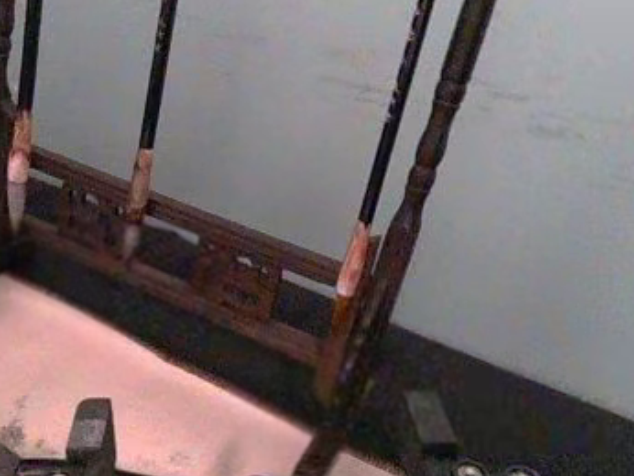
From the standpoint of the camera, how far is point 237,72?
530 millimetres

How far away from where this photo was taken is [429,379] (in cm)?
48.7

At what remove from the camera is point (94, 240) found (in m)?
0.41

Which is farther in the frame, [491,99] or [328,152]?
[328,152]

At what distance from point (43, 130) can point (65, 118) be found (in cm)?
2.9

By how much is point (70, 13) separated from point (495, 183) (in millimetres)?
360

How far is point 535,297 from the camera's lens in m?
0.51

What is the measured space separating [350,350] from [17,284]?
0.804ft

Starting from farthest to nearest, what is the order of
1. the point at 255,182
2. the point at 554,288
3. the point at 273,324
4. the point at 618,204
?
1. the point at 255,182
2. the point at 554,288
3. the point at 618,204
4. the point at 273,324

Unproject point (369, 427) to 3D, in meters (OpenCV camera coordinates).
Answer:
(0.029, 0.108, 0.428)

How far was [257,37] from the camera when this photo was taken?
20.29 inches

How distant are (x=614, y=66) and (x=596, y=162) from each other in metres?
0.06

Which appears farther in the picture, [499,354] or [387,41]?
[499,354]

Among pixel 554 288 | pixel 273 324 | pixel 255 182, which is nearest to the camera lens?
pixel 273 324

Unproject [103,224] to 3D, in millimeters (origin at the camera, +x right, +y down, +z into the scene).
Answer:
(-124, -8, 408)

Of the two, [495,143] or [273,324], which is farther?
[495,143]

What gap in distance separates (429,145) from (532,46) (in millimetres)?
170

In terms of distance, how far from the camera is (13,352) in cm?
40.8

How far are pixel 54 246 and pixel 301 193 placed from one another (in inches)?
7.63

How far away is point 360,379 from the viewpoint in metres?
0.36

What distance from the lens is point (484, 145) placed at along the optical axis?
48.4 centimetres

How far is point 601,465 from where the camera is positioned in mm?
451

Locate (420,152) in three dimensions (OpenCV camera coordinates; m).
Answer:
(0.045, -0.038, 0.329)
